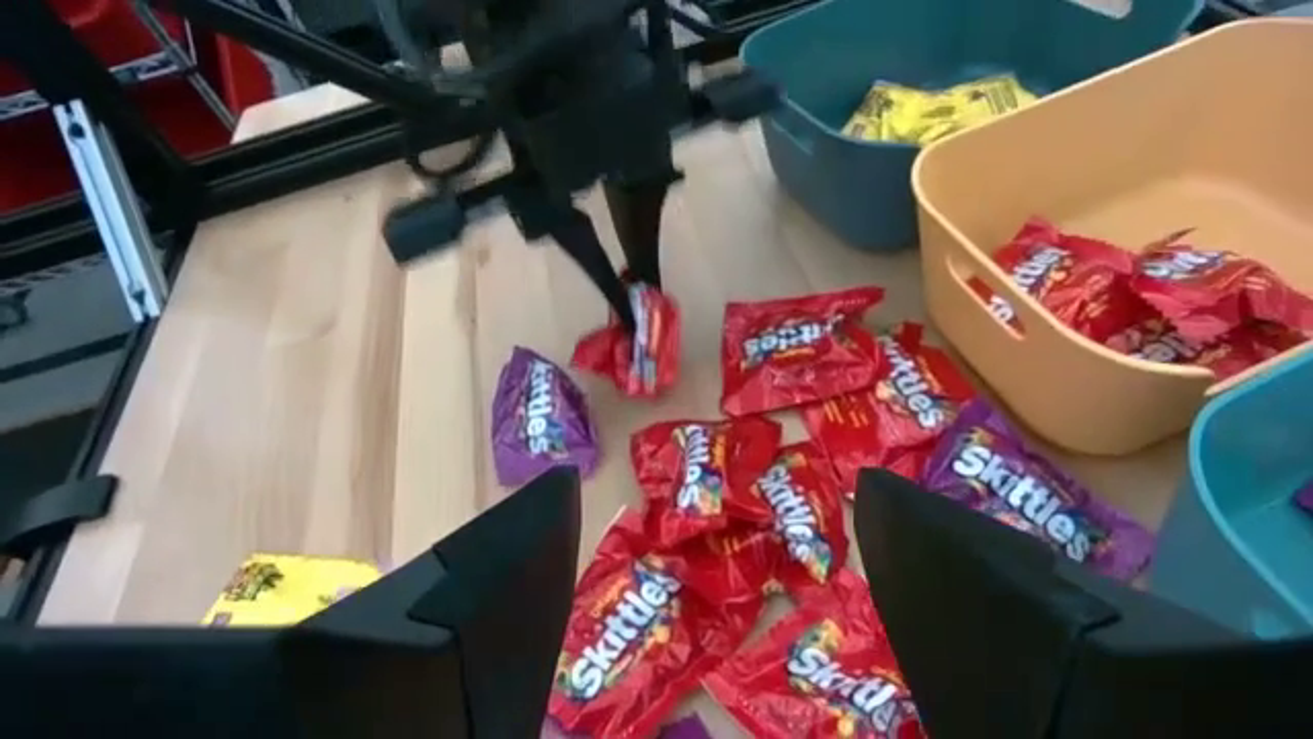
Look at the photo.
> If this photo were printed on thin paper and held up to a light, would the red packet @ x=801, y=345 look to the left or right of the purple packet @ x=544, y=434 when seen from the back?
left
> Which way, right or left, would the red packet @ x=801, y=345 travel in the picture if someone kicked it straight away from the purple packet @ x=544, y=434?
right
